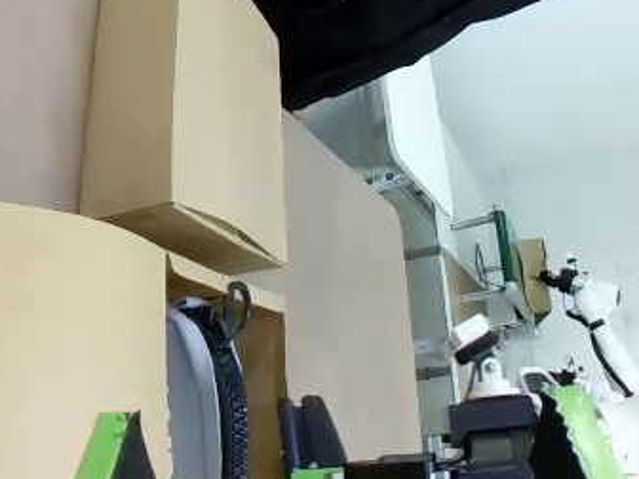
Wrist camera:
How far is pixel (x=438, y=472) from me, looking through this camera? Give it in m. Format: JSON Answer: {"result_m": 0.465}
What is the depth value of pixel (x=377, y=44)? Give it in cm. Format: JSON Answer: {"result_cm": 84.2}
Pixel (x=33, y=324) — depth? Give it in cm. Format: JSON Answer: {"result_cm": 32.8}
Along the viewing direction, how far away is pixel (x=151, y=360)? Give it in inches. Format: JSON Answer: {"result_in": 15.9}
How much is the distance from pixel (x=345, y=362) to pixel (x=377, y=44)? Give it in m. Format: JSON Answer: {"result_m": 0.422}
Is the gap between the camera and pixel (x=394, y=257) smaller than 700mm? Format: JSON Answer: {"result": false}
